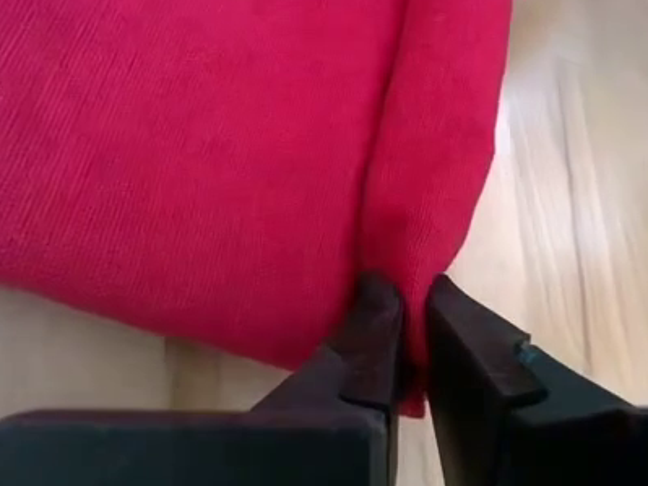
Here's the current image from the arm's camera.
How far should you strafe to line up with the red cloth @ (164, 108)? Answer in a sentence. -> Lining my fingers up with the red cloth @ (164, 108) takes a sideways move of 1.7in to the left.
